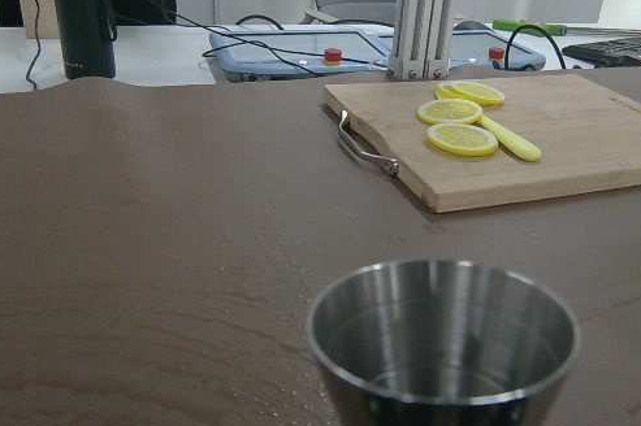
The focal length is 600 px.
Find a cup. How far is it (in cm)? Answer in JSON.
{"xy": [445, 357], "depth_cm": 18.6}
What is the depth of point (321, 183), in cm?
45.5
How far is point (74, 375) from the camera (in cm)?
26.9
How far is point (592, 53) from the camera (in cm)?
128.7
